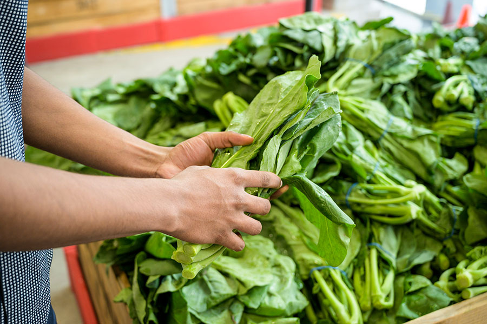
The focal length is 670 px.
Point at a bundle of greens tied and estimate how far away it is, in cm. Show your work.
Position in the image: (282, 151)
Edges: (191, 278), (320, 64)
Span in the image = √((320 − 191)² + (278 − 64)²) = 250 px
Real span ≈ 33.7 cm
Distance from the camera = focal length × real span / span in the image = 670 × 33.7 / 250 = 90.3 cm
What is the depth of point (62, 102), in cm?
89.1
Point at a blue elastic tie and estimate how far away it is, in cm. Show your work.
Position in the image: (328, 268)
Edges: (310, 270), (346, 272)
Span in the image = √((346 − 310)² + (272 − 270)²) = 36 px
Real span ≈ 5.8 cm
Distance from the camera = focal length × real span / span in the image = 670 × 5.8 / 36 = 107.9 cm
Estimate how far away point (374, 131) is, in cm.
120.6
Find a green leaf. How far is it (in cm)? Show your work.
Position in the image: (324, 221)
Edges: (301, 176), (344, 258)
Span in the image = √((344 − 301)² + (258 − 176)²) = 93 px
Real span ≈ 12.1 cm
Distance from the camera = focal length × real span / span in the image = 670 × 12.1 / 93 = 87.2 cm
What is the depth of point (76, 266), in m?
1.43
